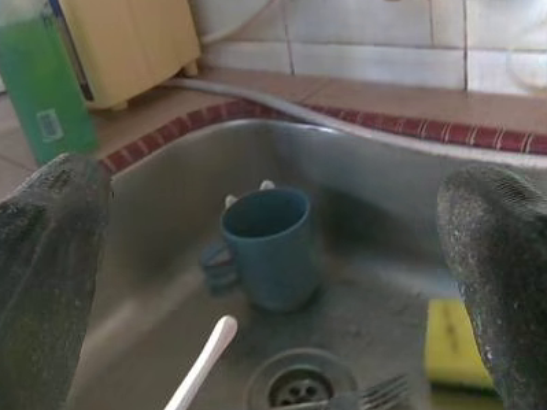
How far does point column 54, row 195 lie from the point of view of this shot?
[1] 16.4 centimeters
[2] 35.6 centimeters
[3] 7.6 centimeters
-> 3
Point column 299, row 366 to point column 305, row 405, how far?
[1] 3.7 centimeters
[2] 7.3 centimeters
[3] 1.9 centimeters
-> 1
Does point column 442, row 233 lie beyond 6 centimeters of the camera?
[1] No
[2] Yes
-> 2
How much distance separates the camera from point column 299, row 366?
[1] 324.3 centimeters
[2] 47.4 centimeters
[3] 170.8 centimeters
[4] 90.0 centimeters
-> 2
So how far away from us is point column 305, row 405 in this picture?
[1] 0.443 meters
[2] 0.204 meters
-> 1
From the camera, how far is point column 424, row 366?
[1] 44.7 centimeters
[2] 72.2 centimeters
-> 1
